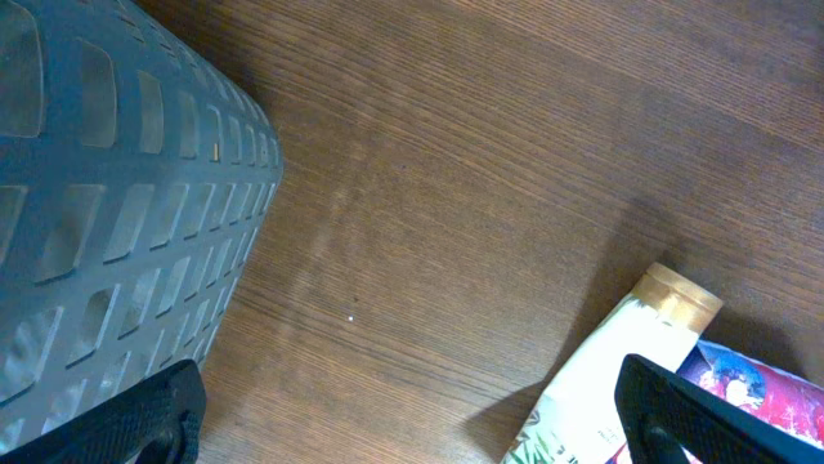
- fingers to the tube forward along the tool axis: 5.7 inches
- fingertips to the grey basket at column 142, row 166: 4.0 inches
- sideways alignment to the tube: right by 6.1 inches
